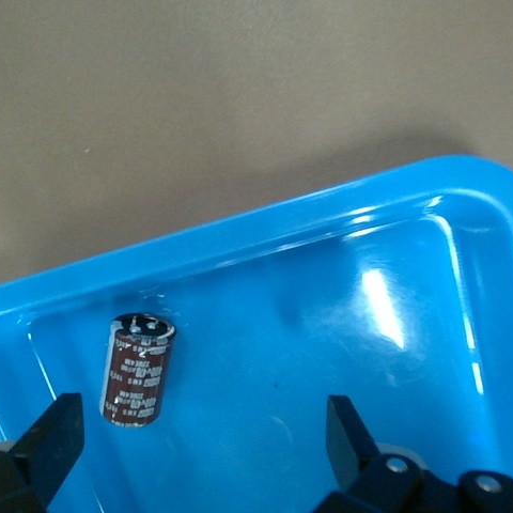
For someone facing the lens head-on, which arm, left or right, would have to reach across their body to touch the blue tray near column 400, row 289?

Right.

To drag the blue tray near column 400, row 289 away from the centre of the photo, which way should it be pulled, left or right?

Right.

